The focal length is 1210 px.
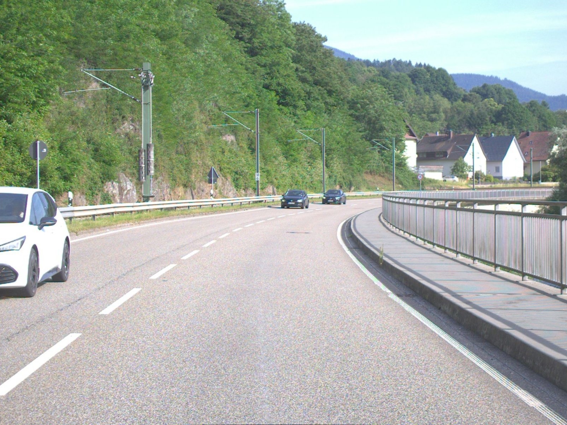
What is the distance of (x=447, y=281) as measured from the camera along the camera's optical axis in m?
18.6

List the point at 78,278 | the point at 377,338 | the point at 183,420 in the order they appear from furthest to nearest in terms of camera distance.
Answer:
the point at 78,278 → the point at 377,338 → the point at 183,420

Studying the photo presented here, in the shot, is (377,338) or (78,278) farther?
(78,278)

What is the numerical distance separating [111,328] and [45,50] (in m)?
59.9

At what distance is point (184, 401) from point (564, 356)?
338 cm

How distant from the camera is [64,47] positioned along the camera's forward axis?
71.7m

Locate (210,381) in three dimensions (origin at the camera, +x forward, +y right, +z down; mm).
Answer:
(9723, -584, 1345)

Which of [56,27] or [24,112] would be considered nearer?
[24,112]

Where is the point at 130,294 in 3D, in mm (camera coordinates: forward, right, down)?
(17495, -2200, 1168)

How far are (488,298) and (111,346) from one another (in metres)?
5.84

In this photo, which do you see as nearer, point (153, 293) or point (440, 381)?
point (440, 381)

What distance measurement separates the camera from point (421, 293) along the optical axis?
1878 centimetres

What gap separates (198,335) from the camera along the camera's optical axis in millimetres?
12779

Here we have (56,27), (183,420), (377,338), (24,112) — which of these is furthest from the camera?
(56,27)

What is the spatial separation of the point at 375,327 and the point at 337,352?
238 centimetres

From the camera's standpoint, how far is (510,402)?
8.85 meters

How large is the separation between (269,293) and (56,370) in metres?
8.20

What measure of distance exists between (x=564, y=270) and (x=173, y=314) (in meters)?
5.30

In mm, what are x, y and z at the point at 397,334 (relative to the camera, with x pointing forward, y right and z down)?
(13066, 1223, 1304)

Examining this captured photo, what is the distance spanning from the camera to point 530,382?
9927 mm

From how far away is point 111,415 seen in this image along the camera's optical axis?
8.20 m

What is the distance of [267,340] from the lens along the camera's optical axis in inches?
494

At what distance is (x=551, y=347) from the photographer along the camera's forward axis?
1079cm
